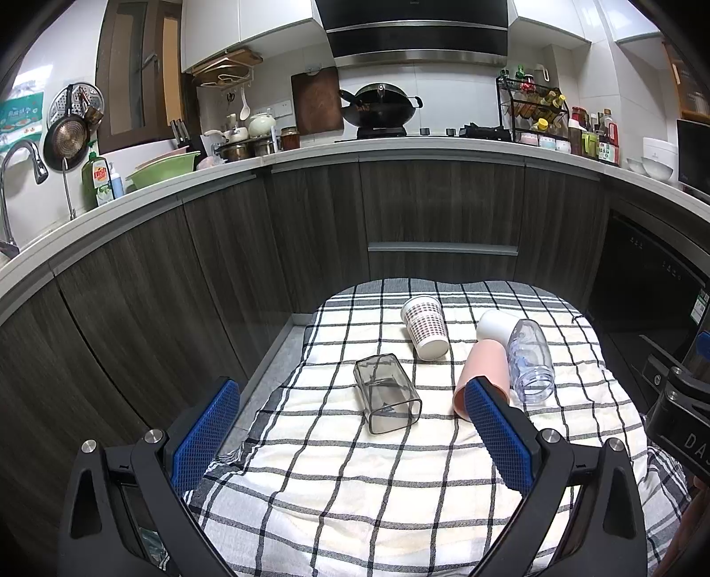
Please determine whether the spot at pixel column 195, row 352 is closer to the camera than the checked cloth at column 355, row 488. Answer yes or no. no
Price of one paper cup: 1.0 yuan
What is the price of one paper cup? One paper cup costs 1.0 yuan.
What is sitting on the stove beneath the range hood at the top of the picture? It is a black wok with a lid.
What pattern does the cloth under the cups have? A dark check of crossing lines
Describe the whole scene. This is a kitchen with dark wood-look cabinets and a light countertop holding cookware, bottles and other kitchen items. In front of the cabinets, several cups lie or stand on a cloth-covered surface. Two gripper fingers with blue pads reach in from the bottom of the view.
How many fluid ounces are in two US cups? 16 fluid ounces
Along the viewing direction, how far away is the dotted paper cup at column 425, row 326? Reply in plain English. About 16.3 inches.
